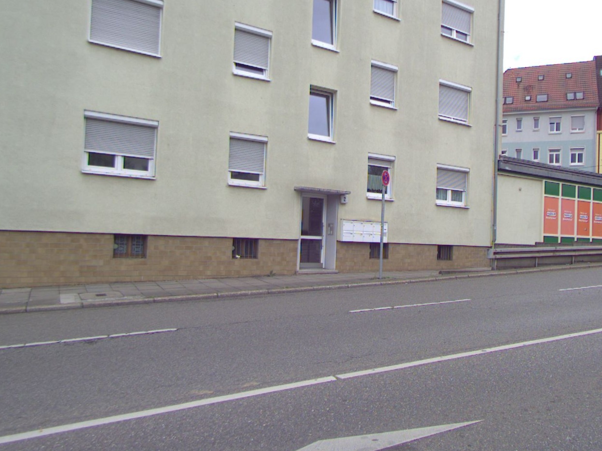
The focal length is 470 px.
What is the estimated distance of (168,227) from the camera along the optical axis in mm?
12217

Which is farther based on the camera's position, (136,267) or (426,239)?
(426,239)

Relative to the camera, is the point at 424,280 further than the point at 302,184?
No

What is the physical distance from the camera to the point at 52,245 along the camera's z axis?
1107 centimetres

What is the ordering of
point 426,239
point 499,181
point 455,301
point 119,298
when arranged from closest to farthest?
point 455,301
point 119,298
point 426,239
point 499,181

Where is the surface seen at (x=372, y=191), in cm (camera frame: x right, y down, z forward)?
(232, -106, 1528)

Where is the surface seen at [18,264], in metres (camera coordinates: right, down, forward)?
(-6.09, 0.81, 10.76)

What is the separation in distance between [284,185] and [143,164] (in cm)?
379

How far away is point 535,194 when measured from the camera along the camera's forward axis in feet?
62.3

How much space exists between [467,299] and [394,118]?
317 inches

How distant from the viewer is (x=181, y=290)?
1040cm

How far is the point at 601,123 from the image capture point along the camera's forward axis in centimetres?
4804

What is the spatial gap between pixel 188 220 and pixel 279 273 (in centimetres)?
276

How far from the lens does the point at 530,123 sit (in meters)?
51.2

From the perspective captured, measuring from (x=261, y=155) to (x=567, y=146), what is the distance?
47328 millimetres

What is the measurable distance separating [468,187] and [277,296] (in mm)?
10187

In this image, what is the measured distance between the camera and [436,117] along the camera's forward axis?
16.4 metres

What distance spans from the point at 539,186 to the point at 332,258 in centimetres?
1036

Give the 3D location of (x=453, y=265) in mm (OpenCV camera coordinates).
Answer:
(5305, 1349, 16203)

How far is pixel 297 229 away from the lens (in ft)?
46.7

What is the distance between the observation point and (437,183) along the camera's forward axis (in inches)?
653

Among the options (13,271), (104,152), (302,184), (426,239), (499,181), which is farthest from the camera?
(499,181)

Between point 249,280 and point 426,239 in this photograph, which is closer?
point 249,280
